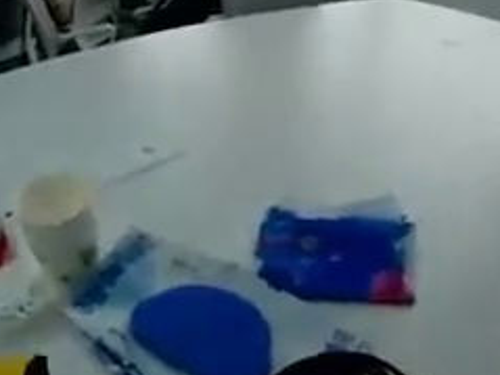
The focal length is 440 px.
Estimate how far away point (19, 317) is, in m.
0.300
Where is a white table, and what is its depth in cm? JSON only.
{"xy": [339, 91], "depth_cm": 73.1}
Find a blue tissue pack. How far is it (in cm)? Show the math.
Pixel: (339, 254)
Edge pixels: (254, 251), (413, 251)
Apparent span = 413 - 254 = 159 px
True span ≈ 13.9 cm
Depth = focal length × true span / apparent span = 440 × 13.9 / 159 = 38.5 cm
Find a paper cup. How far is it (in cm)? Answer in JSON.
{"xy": [59, 225], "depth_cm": 29.2}
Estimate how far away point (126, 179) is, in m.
0.488
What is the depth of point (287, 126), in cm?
61.2
